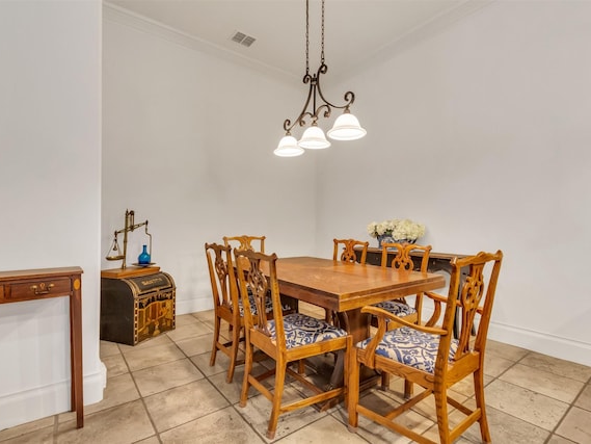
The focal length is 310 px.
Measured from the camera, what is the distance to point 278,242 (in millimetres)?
4766

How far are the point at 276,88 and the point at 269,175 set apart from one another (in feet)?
4.41

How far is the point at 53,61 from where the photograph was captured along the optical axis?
6.17 feet

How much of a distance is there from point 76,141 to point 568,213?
3799 mm

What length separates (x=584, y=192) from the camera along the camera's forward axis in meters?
2.51

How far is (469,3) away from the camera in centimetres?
316

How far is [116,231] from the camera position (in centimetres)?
339

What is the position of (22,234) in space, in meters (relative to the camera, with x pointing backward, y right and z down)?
(-1.81, -1.59, 0.07)

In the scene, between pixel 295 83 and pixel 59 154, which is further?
pixel 295 83

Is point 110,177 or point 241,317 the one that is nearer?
point 241,317

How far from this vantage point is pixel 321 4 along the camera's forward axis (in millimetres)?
3230

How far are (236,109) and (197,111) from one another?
559 mm

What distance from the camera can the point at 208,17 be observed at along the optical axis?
3.46 metres

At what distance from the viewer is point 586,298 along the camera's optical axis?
2506 mm

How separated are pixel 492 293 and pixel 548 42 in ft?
8.72

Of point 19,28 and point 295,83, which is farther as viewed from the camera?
point 295,83

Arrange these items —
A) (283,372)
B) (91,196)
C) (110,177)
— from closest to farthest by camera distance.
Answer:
(283,372)
(91,196)
(110,177)

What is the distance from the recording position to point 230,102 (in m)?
4.25

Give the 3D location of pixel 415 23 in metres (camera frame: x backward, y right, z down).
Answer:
(-3.54, 1.40, -2.31)

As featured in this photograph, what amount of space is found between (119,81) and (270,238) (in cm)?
271

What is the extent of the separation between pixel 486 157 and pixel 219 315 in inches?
118

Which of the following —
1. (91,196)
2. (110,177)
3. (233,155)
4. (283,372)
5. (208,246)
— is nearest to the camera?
(283,372)

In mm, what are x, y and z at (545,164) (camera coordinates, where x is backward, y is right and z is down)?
(-2715, 2248, -513)
